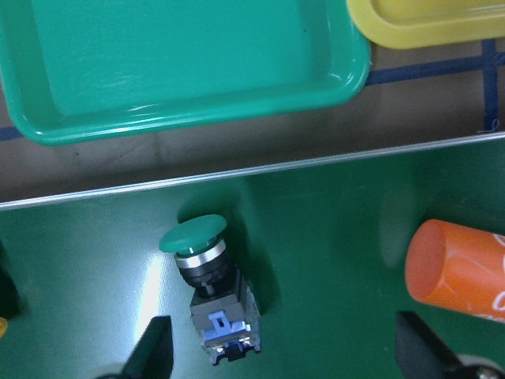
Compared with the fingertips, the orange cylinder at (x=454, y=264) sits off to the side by 89 mm to the right.
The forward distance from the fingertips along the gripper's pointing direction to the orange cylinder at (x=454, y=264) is 27 mm.
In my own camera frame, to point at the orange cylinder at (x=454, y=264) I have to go up.
